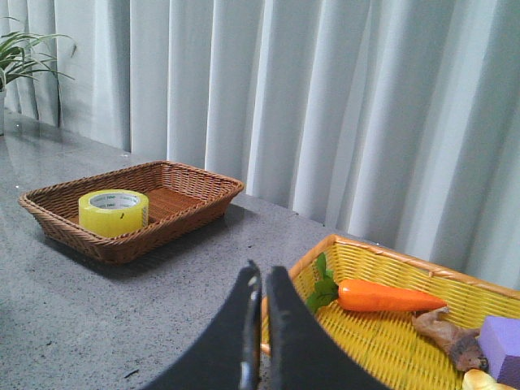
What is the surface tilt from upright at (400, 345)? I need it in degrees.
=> 89
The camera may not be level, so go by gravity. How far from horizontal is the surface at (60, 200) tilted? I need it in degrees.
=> 70
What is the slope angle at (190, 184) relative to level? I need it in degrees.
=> 71
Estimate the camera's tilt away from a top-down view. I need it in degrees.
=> 69
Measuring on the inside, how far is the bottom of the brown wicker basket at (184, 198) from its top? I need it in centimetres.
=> 5.6
